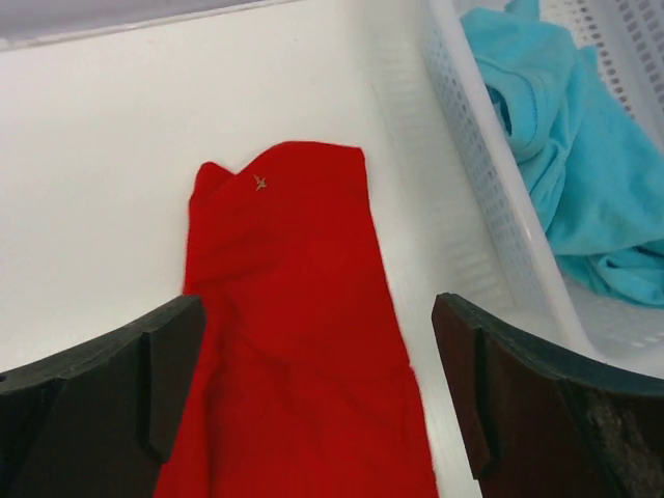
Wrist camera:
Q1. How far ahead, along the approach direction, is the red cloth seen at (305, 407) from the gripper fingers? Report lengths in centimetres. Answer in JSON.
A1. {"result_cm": 2.4}

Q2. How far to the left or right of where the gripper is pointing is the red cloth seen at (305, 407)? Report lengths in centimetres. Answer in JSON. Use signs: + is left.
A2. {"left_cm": 1.5}

